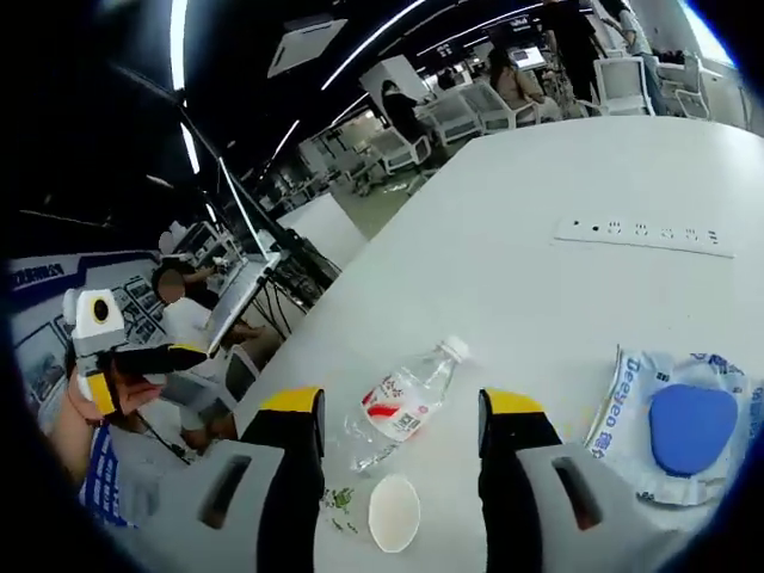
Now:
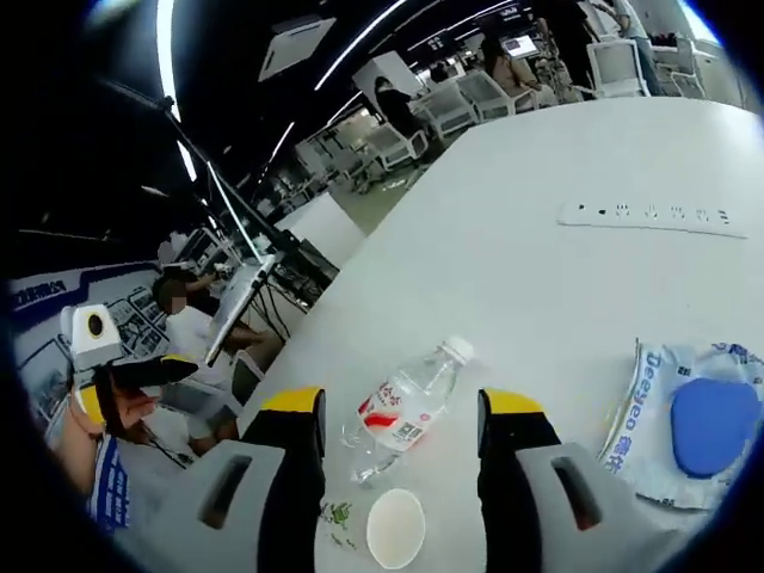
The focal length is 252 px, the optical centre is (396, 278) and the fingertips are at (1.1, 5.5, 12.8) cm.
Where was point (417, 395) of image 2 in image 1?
[417, 389]
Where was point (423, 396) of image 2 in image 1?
[423, 390]
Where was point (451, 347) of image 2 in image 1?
[450, 347]
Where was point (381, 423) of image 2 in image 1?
[383, 413]
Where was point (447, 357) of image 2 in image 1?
[446, 355]
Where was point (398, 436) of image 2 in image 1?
[398, 426]
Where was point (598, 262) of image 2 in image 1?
[589, 274]
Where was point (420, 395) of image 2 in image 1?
[420, 389]
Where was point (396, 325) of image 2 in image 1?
[396, 326]
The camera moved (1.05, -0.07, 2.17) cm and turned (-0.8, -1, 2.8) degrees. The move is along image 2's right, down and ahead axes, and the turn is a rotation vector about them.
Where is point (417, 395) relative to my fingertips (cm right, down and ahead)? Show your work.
In image 1: (417, 389)
Lens distortion: too large to triangulate
Depth by eye ~ 18.9 cm
Right of the camera ~ 1.7 cm
Down from the camera ~ 9.5 cm
From the fingertips = (right, down, depth) - fingertips = (1.7, 9.5, 18.9) - (1.1, 5.5, 12.8) = (0.6, 4.0, 6.1) cm
Would closing now pinch that exact spot? no
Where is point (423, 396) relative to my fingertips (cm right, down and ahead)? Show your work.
In image 1: (423, 390)
Lens distortion: too large to triangulate
Depth by eye ~ 18.9 cm
Right of the camera ~ 2.2 cm
Down from the camera ~ 9.7 cm
From the fingertips = (right, down, depth) - fingertips = (2.2, 9.7, 18.9) - (1.1, 5.5, 12.8) = (1.1, 4.2, 6.1) cm
Would closing now pinch that exact spot? no
